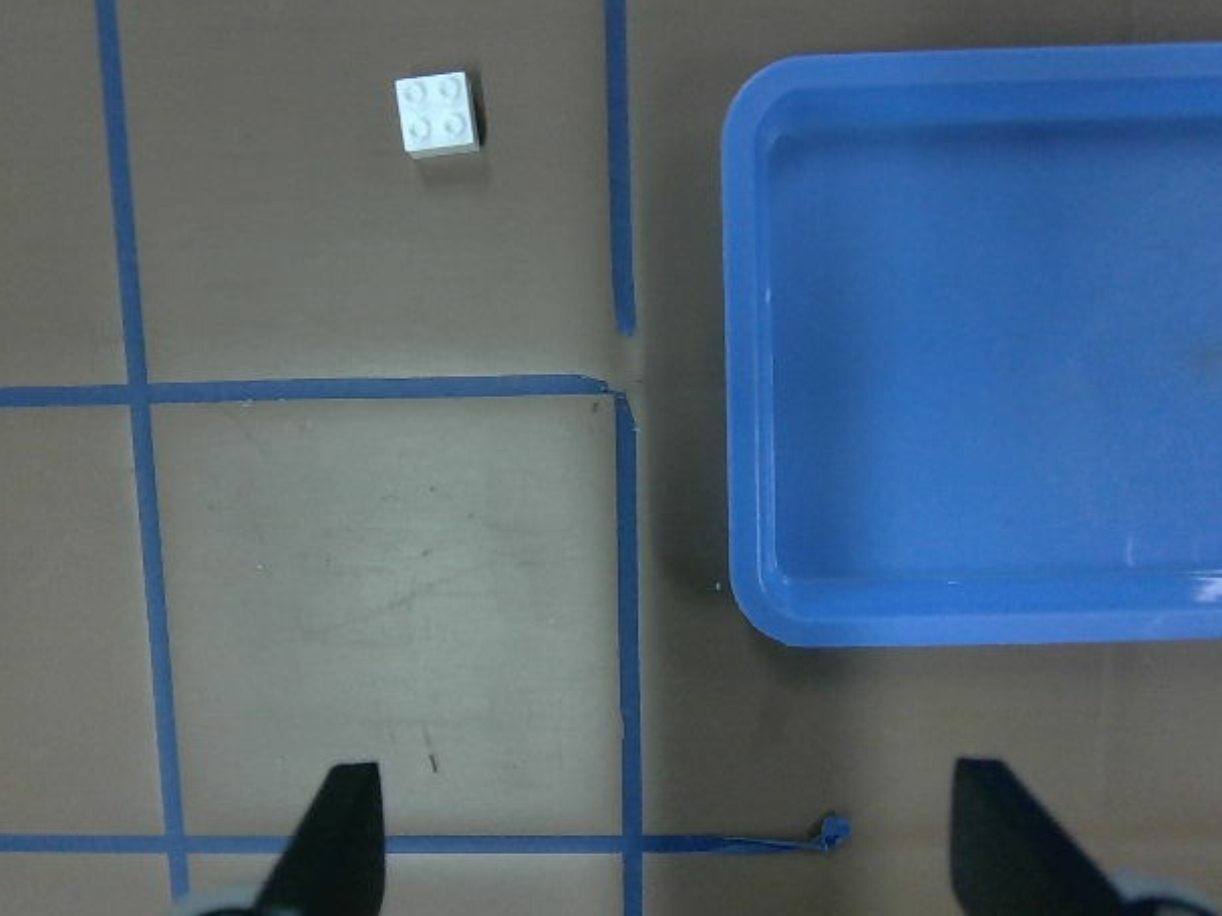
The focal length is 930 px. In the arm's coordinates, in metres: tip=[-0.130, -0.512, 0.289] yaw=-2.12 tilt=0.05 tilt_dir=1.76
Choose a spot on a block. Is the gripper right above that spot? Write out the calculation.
Block: pixel (435, 105)
Spot straight below the gripper: (646, 471)
Offset right in the picture ≈ -0.096 m
Offset up in the picture ≈ 0.171 m
Picture right, in the arm's axes = (cos(yaw), sin(yaw)) = (cos(-2.12), sin(-2.12)) = (-0.522, -0.853)
Picture up, in the arm's axes = (-sin(yaw), cos(yaw)) = (0.853, -0.522)
Move = offset right × picture right + offset up × picture up = -0.096 × (-0.522, -0.853) + 0.171 × (0.853, -0.522) = (0.196, -0.007) m
Target = tip + move = (-0.130, -0.512) + (0.196, -0.007) = (0.066, -0.519) m
Distance to move = √(0.196² + (-0.007)²) = 0.196 m
Lined up (within 0.02 m)? 0.196 ≥ 0.02, so no
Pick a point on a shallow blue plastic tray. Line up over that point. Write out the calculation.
Shallow blue plastic tray: pixel (981, 242)
Spot straight below the gripper: (646, 471)
Offset right in the picture ≈ 0.154 m
Offset up in the picture ≈ 0.108 m
Picture right, in the arm's axes = (cos(yaw), sin(yaw)) = (cos(-2.12), sin(-2.12)) = (-0.522, -0.853)
Picture up, in the arm's axes = (-sin(yaw), cos(yaw)) = (0.853, -0.522)
Move = offset right × picture right + offset up × picture up = 0.154 × (-0.522, -0.853) + 0.108 × (0.853, -0.522) = (0.012, -0.188) m
Target = tip + move = (-0.130, -0.512) + (0.012, -0.188) = (-0.118, -0.700) m
Distance to move = √(0.012² + (-0.188)²) = 0.188 m
Lined up before the move (within 0.02 m)? 0.188 ≥ 0.02, so no
